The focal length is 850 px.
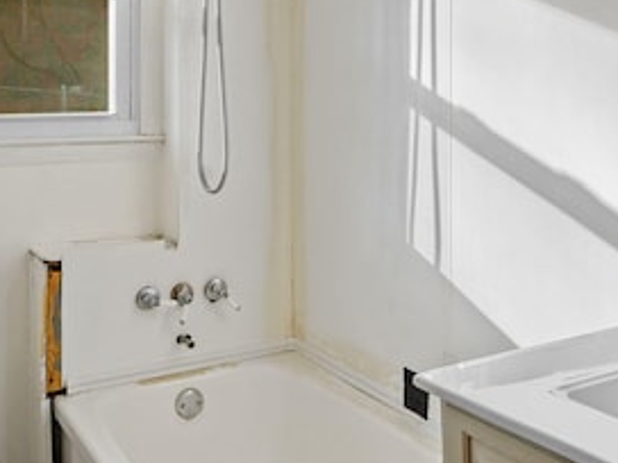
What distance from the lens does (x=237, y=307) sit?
2802 millimetres

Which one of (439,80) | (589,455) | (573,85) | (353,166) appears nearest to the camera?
(589,455)

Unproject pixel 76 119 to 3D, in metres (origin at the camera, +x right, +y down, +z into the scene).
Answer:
(-0.74, -0.36, 2.71)

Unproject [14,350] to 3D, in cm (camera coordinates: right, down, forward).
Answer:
(-89, 35, 266)

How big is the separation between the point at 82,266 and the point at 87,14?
0.82 metres

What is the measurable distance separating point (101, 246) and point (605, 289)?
5.06 ft

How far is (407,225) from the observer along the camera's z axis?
227 centimetres

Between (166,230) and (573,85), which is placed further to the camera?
(166,230)

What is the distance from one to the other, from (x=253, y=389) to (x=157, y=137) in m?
0.86

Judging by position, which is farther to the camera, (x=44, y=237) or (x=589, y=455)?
(x=44, y=237)

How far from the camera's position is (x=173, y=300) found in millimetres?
2689

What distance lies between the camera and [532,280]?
186cm

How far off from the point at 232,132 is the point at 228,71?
20cm

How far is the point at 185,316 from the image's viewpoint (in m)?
2.72

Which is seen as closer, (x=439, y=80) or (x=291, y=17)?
(x=439, y=80)

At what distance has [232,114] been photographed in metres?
2.76

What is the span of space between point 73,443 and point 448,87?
4.45 feet

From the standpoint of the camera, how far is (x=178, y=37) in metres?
2.64

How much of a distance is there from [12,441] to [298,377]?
884 mm

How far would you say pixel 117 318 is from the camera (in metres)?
2.60

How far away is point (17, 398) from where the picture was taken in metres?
2.69

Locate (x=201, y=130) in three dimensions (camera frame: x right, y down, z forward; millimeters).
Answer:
(-340, -324, 2692)

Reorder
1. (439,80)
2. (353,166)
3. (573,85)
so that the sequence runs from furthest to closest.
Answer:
1. (353,166)
2. (439,80)
3. (573,85)
